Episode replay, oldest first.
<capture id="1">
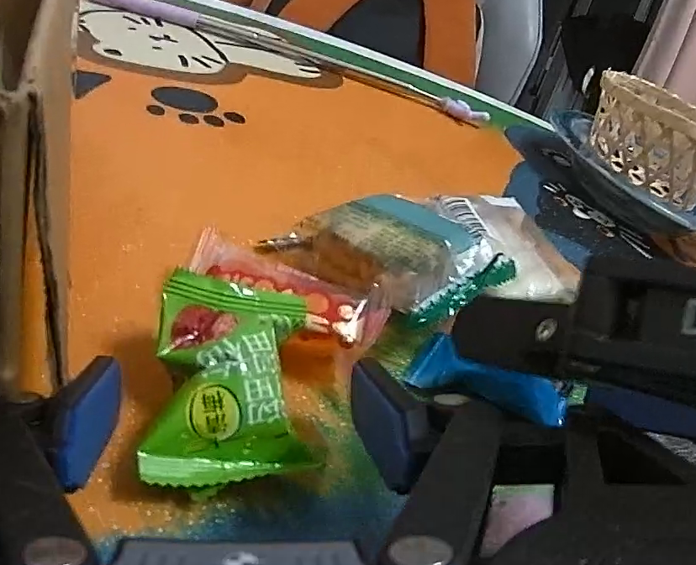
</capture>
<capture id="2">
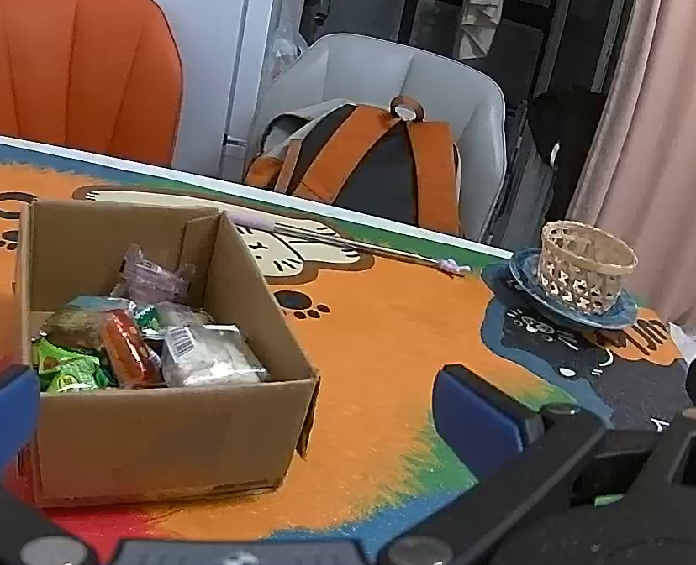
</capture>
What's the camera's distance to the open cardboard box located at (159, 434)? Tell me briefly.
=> Around 30.6 centimeters.
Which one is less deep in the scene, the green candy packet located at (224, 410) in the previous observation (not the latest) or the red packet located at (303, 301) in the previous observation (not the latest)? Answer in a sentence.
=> The green candy packet is closer.
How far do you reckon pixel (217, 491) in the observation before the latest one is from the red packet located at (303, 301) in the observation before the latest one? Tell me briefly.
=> 6.1 centimeters or so.
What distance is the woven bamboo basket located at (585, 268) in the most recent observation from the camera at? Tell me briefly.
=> Maybe 62.4 centimeters.
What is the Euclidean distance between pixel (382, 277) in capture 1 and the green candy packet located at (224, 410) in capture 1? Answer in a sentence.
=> I'd say 8.0 centimeters.
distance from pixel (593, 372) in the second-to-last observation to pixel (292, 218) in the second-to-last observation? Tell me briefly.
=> Close to 17.5 centimeters.
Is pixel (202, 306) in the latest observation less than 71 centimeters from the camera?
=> Yes
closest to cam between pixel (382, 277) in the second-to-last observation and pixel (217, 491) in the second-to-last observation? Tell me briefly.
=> pixel (217, 491) in the second-to-last observation
